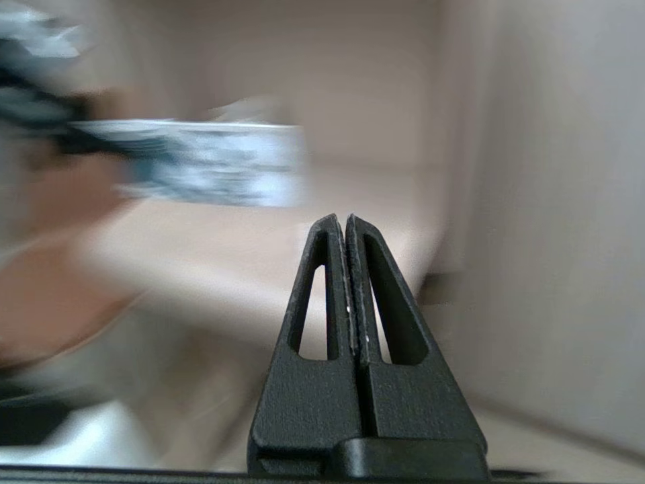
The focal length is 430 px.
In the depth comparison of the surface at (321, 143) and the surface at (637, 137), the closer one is the surface at (637, 137).
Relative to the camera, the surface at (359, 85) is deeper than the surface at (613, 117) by 11.8 centimetres.
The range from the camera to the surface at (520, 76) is 55.5 centimetres.
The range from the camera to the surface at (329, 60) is 65.4 centimetres.
